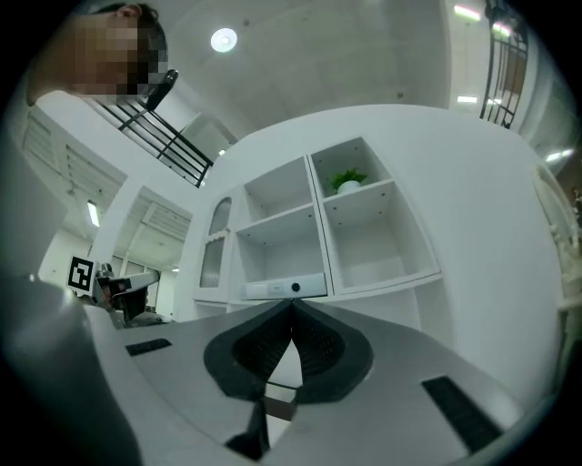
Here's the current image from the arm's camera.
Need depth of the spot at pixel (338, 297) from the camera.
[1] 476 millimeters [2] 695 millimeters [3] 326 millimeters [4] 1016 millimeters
3
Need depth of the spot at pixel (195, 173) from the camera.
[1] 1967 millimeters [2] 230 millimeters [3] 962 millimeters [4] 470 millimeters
1
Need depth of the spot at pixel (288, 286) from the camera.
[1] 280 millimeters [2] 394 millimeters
2
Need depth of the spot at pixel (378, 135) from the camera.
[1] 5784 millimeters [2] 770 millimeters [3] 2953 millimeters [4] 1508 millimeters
2
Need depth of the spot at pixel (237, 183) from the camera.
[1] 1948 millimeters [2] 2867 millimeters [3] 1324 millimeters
3
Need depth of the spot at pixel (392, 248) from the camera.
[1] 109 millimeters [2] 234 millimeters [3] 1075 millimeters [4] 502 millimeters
4
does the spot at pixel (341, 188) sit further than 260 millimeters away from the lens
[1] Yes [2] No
1
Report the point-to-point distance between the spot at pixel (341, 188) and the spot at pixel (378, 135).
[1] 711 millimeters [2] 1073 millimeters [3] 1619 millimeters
1
